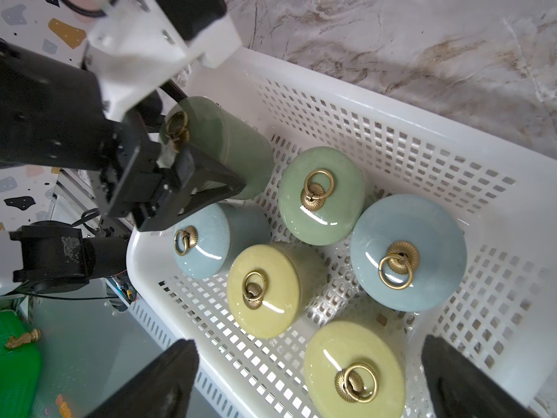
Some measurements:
For alignment with the green tea canister at (x=229, y=145), would you move the gripper left or right? Answer: left
Does the TCP fall short of the green tea canister at (x=229, y=145) after 27 centimeters along its heading? Answer: no
In the gripper's frame of reference, is the green tea canister at (x=229, y=145) up or down from the jaws' axis, and how much, in cm? Number only. Use signs: + is up. Answer: +4.7
